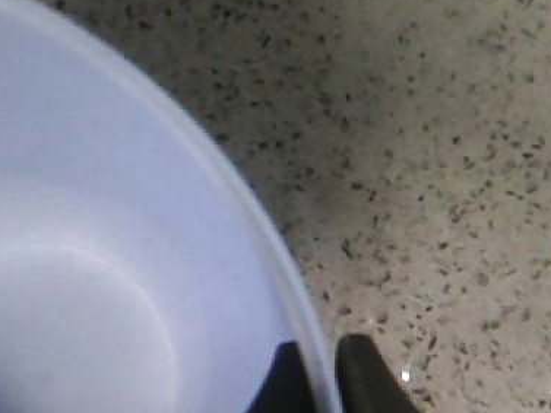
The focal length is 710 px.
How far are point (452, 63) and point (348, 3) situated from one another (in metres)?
0.028

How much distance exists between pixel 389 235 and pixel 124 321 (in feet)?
0.201

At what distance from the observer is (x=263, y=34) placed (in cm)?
16.8

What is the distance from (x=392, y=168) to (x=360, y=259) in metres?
0.022

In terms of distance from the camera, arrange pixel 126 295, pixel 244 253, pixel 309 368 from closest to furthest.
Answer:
pixel 309 368
pixel 244 253
pixel 126 295

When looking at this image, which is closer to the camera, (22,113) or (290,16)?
(22,113)

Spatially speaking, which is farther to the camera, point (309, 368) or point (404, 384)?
point (404, 384)

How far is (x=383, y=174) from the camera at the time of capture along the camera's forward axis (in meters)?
0.165

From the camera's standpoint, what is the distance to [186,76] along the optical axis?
169 mm

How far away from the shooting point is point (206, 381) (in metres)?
0.145

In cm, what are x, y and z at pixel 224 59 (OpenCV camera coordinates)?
(-1.2, -3.4, 16.8)

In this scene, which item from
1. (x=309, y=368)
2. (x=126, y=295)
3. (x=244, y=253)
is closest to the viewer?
(x=309, y=368)

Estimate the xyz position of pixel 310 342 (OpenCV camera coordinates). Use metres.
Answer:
(0.005, 0.021, 0.110)

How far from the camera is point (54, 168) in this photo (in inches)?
5.55

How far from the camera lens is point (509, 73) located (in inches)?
6.38

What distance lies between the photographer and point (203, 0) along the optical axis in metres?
0.169

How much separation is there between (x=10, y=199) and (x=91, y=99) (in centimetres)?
3.5

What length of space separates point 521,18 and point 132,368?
0.116 metres

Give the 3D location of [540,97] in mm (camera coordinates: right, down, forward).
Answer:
(61, -25, 161)

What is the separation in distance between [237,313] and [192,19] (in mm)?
73

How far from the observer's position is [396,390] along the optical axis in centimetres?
9.5

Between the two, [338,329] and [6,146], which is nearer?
[6,146]

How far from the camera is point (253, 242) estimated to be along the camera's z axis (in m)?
0.122
